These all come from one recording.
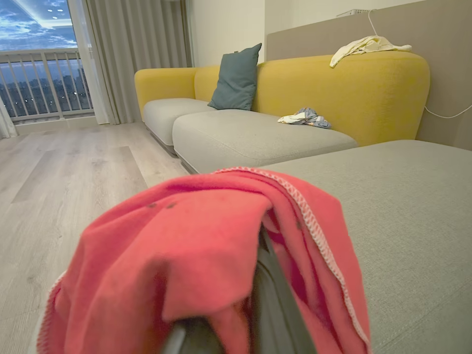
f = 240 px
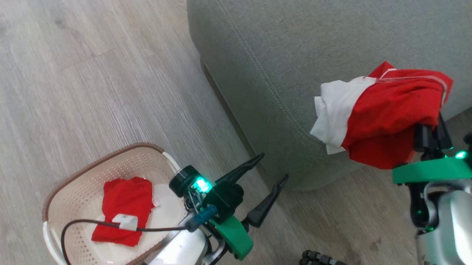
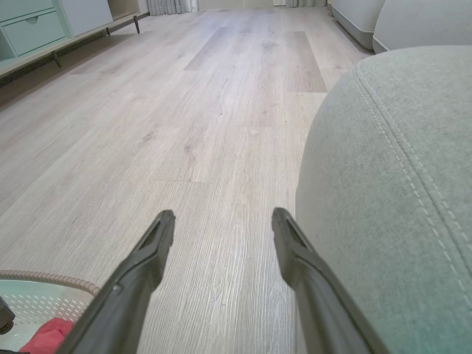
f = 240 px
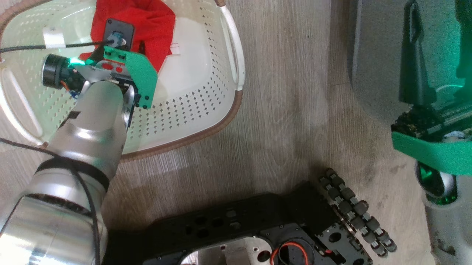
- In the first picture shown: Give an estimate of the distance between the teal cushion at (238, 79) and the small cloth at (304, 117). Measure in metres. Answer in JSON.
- {"answer_m": 0.8}
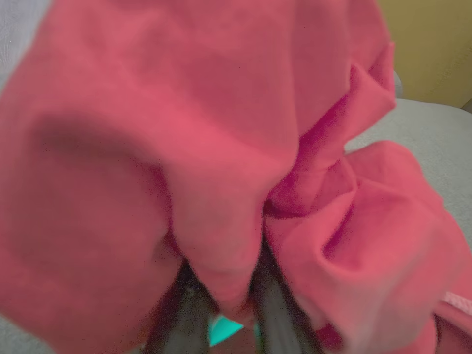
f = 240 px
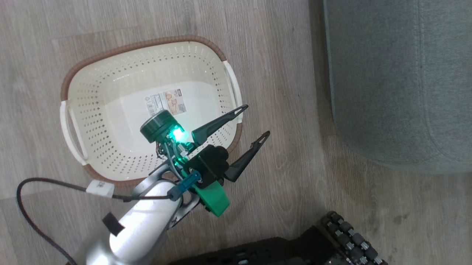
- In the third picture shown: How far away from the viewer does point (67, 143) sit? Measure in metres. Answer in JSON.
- {"answer_m": 0.8}
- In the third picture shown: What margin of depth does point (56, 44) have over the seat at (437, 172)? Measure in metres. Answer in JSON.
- {"answer_m": 1.1}
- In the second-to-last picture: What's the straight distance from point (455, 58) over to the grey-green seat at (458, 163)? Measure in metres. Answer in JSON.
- {"answer_m": 0.5}
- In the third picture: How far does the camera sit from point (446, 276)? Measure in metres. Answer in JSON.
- {"answer_m": 0.1}
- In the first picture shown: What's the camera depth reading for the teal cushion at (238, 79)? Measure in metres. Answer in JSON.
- {"answer_m": 1.7}
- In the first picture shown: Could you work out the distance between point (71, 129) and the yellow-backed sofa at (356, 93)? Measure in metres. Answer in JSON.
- {"answer_m": 3.3}
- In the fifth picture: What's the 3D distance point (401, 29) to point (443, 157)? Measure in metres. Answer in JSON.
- {"answer_m": 0.6}
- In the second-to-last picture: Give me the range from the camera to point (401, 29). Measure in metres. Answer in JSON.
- {"answer_m": 0.7}
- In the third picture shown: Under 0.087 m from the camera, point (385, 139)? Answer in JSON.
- {"answer": false}
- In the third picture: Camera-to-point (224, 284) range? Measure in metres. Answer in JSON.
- {"answer_m": 0.4}
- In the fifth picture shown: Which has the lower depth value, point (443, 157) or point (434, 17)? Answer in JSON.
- {"answer": "point (443, 157)"}
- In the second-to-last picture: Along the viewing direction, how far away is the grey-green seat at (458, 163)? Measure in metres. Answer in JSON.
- {"answer_m": 0.3}
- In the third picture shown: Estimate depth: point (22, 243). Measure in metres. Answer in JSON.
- {"answer_m": 0.5}
